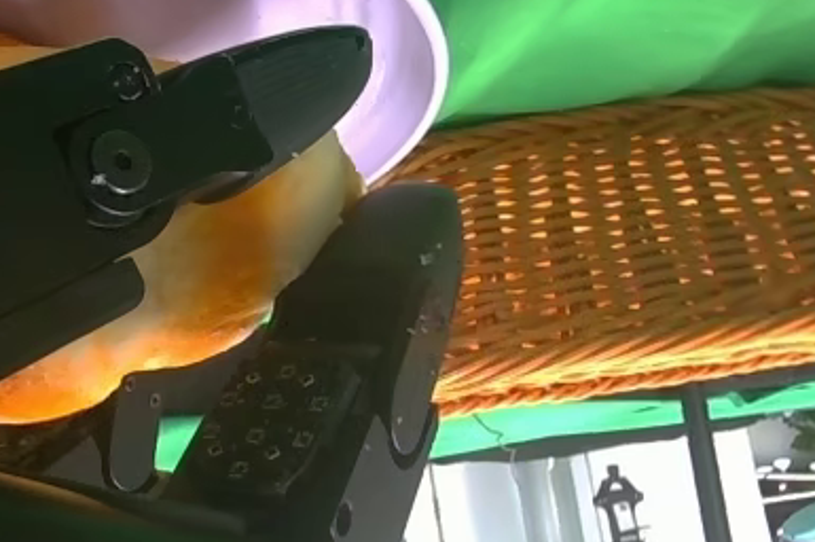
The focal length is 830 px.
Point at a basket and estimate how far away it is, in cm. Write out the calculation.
Position in the image: (672, 240)
Edge pixels: (628, 105), (668, 385)
Apparent size = √((668 − 628)² + (385 − 105)²) = 283 px
Real size ≈ 8.9 cm
Distance = focal length × real size ÷ apparent size = 830 × 8.9 ÷ 283 = 26.1 cm
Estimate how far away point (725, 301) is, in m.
0.23
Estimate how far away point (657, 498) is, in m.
1.47
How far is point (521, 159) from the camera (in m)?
0.26
